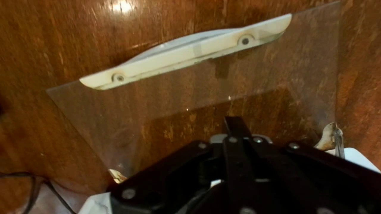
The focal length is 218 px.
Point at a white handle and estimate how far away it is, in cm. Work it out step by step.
Pixel: (190, 56)
Endpoints: (80, 82), (291, 20)
Span in pixels = sqrt((291 - 80)^2 + (82 - 20)^2) = 220 px
Physical span ≈ 19.3 cm
Distance from the camera = focal length * physical span / span in pixels = 218 * 19.3 / 220 = 19.1 cm
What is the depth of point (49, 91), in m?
0.26
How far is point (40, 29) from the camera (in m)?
0.22
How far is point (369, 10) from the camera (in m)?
0.20
